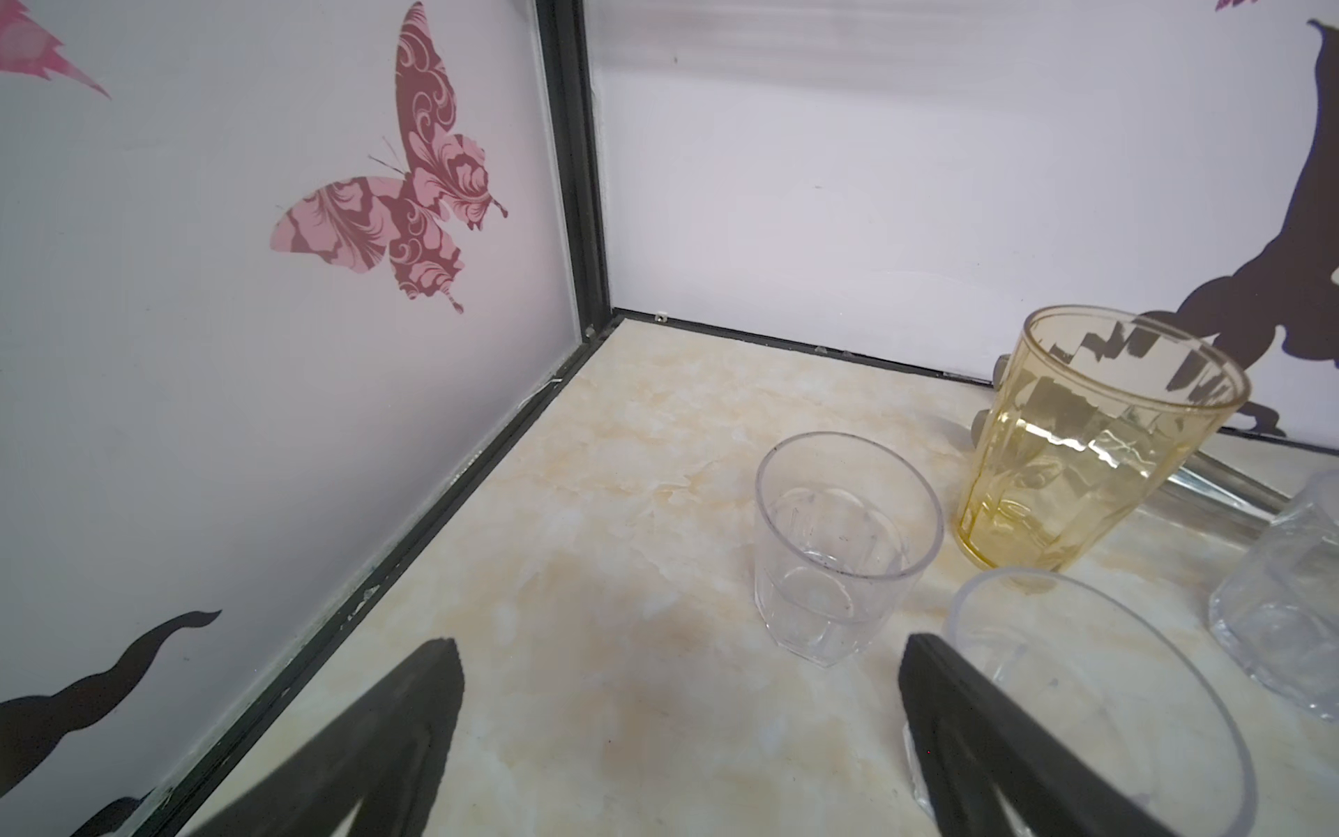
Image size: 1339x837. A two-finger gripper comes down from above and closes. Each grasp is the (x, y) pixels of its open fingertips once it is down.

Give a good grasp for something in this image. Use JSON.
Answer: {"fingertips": [[748, 499], [932, 578]]}

